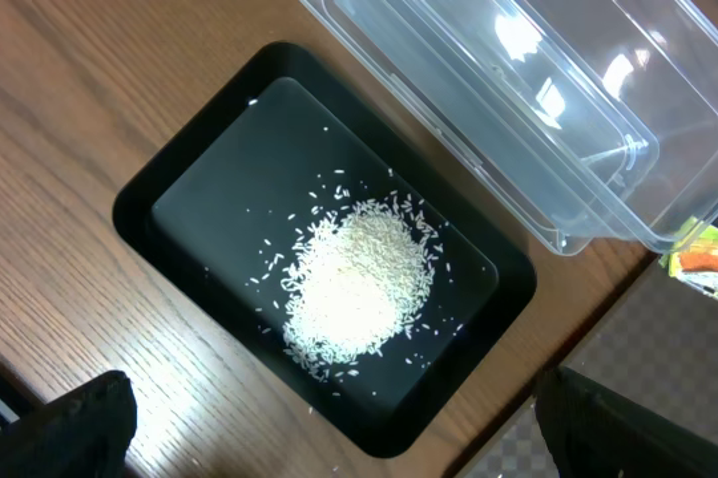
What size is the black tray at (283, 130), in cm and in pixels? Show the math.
True size ≈ 28.7 cm
Opposite edges: (190, 122), (470, 371)
Apparent size = √((470 − 190)² + (371 − 122)²) = 375 px
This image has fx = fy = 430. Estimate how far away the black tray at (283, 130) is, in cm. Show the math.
Depth = focal length × true size ÷ apparent size = 430 × 28.7 ÷ 375 = 32.9 cm
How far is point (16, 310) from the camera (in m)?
0.32
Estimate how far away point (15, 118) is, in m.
0.33
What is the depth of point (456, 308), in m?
0.35
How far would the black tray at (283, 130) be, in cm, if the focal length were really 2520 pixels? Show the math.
Depth = focal length × true size ÷ apparent size = 2520 × 28.7 ÷ 375 = 192.9 cm
